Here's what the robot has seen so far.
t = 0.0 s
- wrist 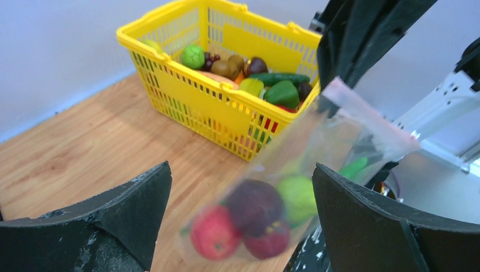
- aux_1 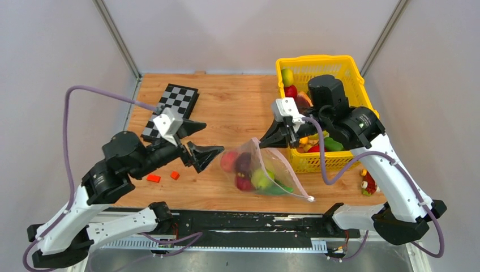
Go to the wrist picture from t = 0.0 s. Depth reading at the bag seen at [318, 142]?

21.5 centimetres

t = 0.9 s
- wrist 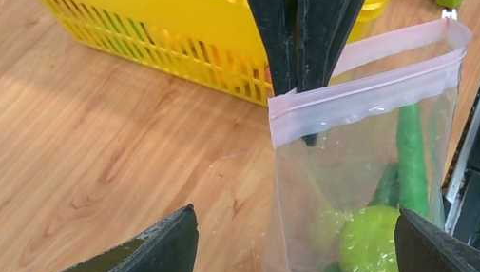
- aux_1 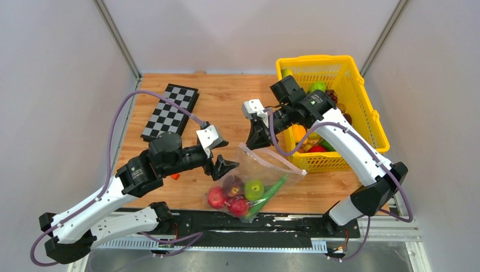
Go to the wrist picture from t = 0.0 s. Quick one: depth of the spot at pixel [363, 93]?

82.2 centimetres

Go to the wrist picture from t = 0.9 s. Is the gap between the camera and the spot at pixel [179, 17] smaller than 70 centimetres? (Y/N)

Y

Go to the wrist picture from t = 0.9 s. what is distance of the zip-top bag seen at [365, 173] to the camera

17.5 centimetres

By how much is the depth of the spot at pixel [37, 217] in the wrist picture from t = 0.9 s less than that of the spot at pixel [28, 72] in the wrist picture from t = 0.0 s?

8.8 centimetres

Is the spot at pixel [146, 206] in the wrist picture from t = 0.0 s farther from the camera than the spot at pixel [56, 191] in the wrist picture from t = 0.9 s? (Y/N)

N

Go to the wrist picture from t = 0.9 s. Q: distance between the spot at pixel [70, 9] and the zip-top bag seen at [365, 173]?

46.9 centimetres

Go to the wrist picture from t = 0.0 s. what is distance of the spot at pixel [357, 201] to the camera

9.2 centimetres

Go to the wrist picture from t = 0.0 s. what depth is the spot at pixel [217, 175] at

60.6 centimetres

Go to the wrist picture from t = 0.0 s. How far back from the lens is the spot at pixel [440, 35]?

61.5 centimetres

